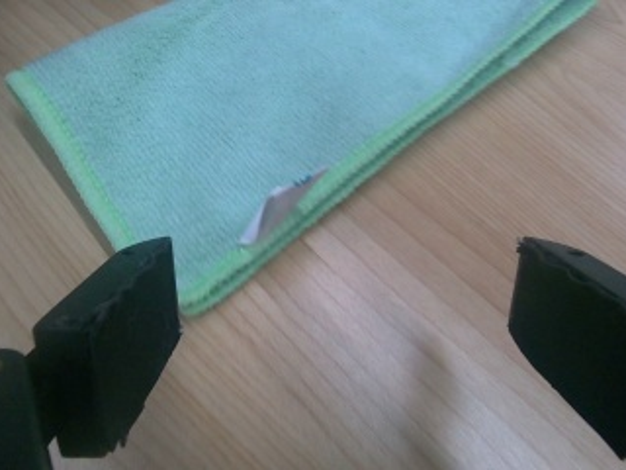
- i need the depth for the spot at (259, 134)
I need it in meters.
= 0.157
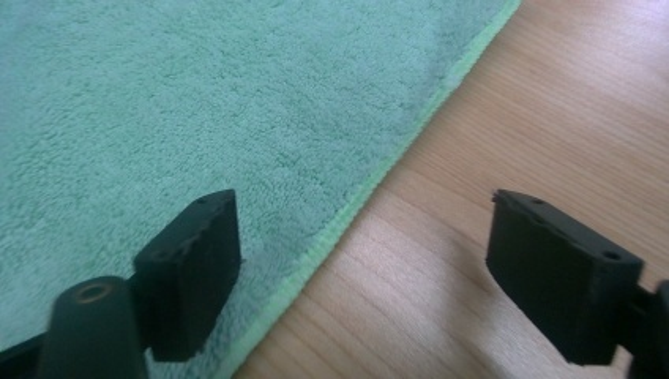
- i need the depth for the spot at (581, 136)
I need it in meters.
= 0.130
